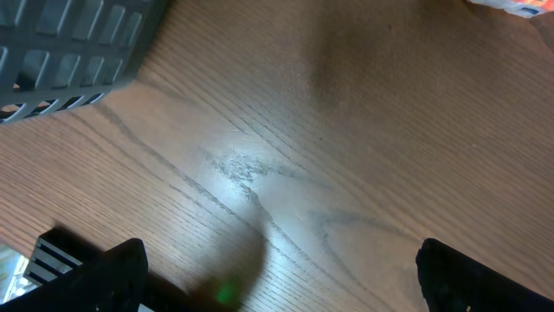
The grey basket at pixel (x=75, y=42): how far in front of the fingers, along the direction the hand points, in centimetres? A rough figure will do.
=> Roughly 10 centimetres.
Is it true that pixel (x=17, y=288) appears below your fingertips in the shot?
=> Yes.
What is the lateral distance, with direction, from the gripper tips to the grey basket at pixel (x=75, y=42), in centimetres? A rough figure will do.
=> Approximately 12 centimetres to the left.
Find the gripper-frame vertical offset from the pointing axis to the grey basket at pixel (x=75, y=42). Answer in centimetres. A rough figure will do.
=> The gripper should go 6 centimetres up.
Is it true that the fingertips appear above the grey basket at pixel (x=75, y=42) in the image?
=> No.
